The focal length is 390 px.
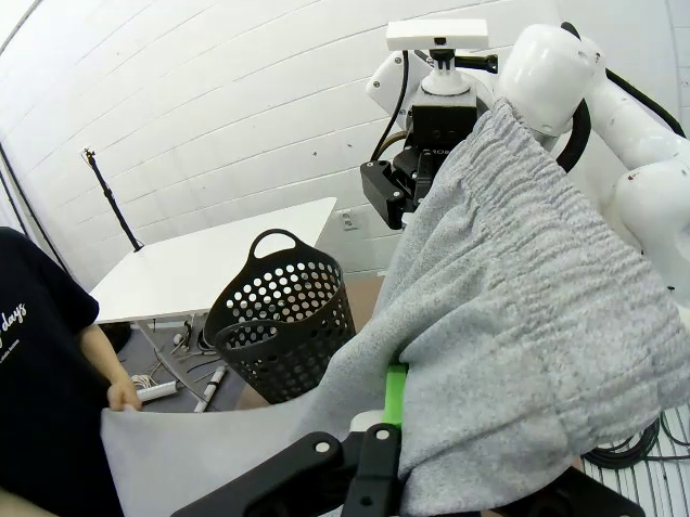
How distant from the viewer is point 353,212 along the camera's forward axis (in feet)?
6.089

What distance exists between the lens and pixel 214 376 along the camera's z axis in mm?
1957

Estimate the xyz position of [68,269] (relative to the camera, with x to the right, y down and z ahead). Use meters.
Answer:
(-2.306, 0.083, 2.714)

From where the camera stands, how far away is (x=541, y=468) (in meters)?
0.069

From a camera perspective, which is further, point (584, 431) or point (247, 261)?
point (247, 261)

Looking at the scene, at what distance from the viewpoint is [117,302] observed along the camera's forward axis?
4.299ft

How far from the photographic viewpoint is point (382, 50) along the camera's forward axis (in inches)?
56.16

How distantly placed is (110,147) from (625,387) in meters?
2.440

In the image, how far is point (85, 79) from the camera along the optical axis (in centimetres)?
171.2

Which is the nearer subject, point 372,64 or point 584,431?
point 584,431

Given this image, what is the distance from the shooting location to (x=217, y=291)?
1.117 m

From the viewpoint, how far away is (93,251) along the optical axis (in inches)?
97.96

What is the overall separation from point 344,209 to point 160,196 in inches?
42.26

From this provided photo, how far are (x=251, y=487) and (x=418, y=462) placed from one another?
0.039m

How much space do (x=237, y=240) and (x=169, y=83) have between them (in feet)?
3.158

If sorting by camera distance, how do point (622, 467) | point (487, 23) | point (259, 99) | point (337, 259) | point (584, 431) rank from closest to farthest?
1. point (584, 431)
2. point (622, 467)
3. point (487, 23)
4. point (259, 99)
5. point (337, 259)

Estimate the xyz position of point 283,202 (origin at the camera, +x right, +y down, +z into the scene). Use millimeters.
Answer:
(-299, -276, 1890)
